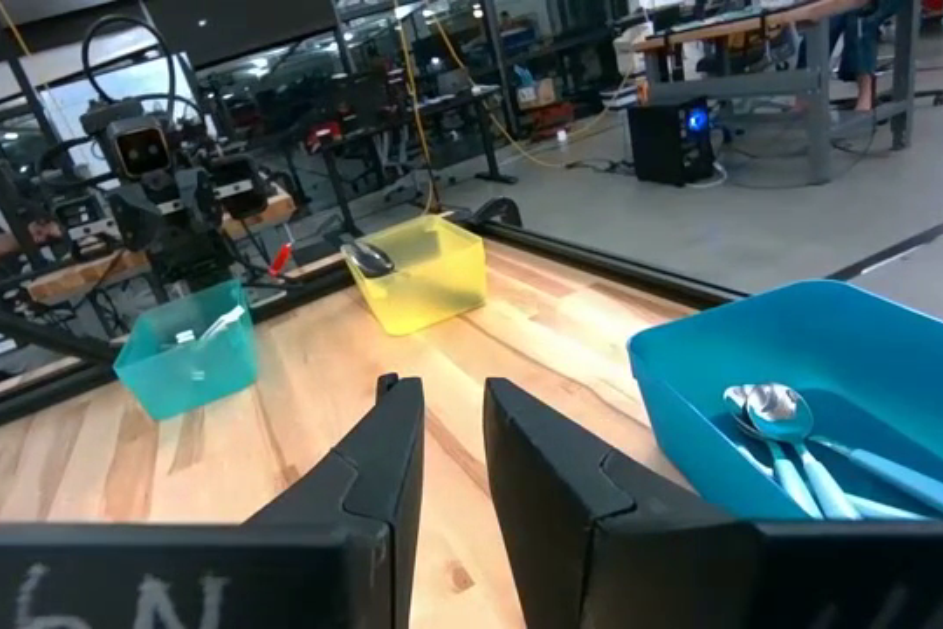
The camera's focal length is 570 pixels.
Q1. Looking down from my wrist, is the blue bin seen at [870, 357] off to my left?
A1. no

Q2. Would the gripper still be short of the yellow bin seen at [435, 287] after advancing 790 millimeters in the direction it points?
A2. no

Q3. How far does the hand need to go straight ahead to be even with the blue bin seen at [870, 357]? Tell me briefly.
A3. Approx. 173 millimeters.

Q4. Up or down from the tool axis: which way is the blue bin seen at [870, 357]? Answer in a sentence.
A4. In gripper coordinates, the vertical direction toward the blue bin seen at [870, 357] is down.

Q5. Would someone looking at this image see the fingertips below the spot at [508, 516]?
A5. No.

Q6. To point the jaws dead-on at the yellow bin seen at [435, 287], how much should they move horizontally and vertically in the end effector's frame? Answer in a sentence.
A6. The gripper should go 11 millimeters to the right and 102 millimeters down.

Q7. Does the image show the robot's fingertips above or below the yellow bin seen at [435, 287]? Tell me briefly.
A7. The robot's fingertips appear below the yellow bin seen at [435, 287] in the image.

